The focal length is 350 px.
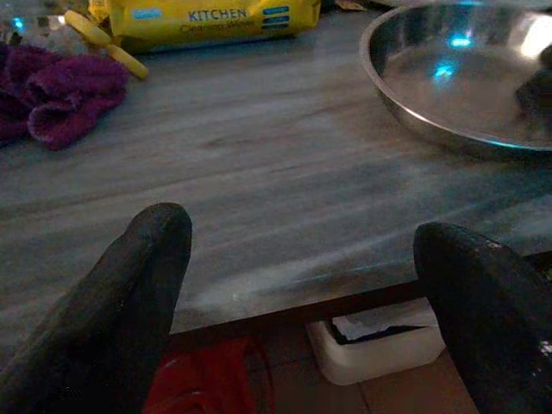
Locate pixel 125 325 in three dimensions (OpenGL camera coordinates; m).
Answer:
(-0.027, -0.021, -0.062)

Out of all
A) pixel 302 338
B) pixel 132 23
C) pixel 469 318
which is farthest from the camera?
pixel 302 338

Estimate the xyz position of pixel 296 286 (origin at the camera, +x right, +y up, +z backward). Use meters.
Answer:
(0.007, -0.031, -0.137)

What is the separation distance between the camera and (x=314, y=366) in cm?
81.7

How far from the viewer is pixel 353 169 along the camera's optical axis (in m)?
0.189

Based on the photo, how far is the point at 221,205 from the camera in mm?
170

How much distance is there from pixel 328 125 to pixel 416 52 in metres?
0.100

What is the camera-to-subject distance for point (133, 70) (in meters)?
0.283

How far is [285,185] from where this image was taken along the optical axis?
18.0 centimetres

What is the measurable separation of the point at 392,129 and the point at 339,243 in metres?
0.103

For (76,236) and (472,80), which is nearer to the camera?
(76,236)

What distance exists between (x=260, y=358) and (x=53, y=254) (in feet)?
2.406

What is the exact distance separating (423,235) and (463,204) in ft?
0.276

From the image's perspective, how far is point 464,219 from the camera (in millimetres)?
159

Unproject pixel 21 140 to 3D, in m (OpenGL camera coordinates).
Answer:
(-0.157, 0.041, -0.215)

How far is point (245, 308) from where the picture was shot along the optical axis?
131mm

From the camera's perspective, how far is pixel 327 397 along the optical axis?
30.30 inches

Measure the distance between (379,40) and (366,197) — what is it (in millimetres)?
137

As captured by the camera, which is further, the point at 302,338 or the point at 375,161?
the point at 302,338

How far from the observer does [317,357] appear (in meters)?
0.821

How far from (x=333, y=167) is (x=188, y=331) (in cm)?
11.2

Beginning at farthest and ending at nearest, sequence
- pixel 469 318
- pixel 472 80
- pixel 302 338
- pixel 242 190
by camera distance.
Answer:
pixel 302 338 → pixel 472 80 → pixel 242 190 → pixel 469 318
